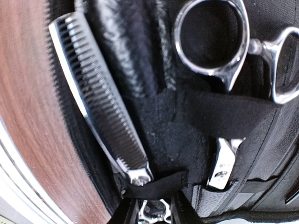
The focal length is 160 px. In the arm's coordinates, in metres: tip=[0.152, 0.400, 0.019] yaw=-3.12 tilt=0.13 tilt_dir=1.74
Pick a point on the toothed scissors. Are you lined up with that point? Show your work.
Toothed scissors: at (100, 105)
Going straight down, the gripper lands at: (154, 195)
Offset right in the image ≈ -0.016 m
Offset up in the image ≈ 0.071 m
Image right, in the arm's axes = (cos(yaw), sin(yaw)) = (cos(-3.12), sin(-3.12)) = (-1.000, -0.022)
Image up, in the arm's axes = (-sin(yaw), cos(yaw)) = (0.022, -1.000)
Move = offset right · image right + offset up · image up = -0.016 · (-1.000, -0.022) + 0.071 · (0.022, -1.000) = (0.018, -0.071) m
New position = tip + move = (0.152, 0.400) + (0.018, -0.071) = (0.170, 0.329) m
Distance to move = √(0.018² + (-0.071)²) = 0.073 m
Lined up (within 0.02 m)? 0.073 ≥ 0.02, so no
